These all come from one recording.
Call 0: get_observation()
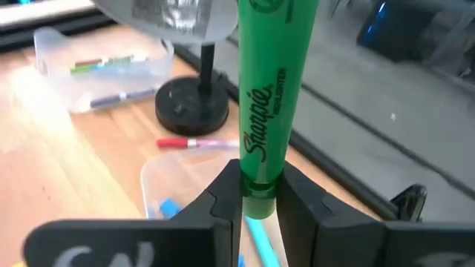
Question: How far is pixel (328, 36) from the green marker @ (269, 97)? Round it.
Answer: 2.74 m

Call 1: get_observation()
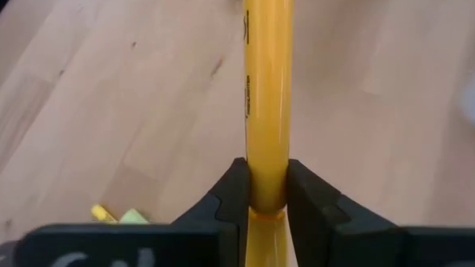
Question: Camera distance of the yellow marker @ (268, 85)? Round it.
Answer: 0.09 m

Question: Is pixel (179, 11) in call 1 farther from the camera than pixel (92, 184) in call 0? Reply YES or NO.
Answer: NO

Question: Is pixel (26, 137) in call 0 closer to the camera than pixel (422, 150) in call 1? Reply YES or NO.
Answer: NO

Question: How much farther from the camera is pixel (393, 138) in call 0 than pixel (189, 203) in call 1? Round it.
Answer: 1.41 m

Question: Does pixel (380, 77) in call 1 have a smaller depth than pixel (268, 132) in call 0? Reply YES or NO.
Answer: NO

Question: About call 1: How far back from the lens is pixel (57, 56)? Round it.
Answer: 0.25 m

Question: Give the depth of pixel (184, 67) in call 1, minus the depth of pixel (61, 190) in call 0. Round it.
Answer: -0.05 m

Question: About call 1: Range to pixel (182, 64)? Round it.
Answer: 0.26 m

